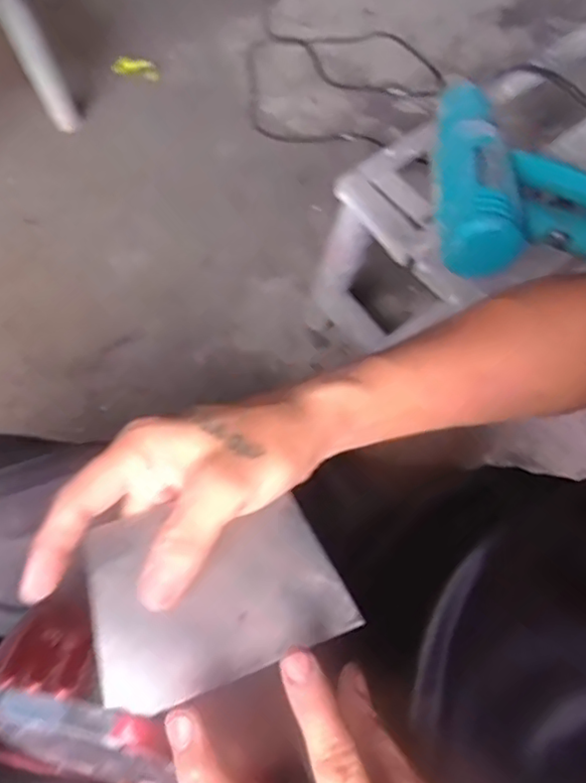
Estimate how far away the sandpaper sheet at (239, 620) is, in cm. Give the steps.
Edge pixels: (99, 688), (343, 581)
Actual size: about 13.1 cm
Size in the image = sqrt((343 - 99)^2 + (688 - 581)^2) = 266 px
Focal length: about 600 px
Distance from the camera = focal length * actual size / size in the image = 600 * 13.1 / 266 = 29.5 cm
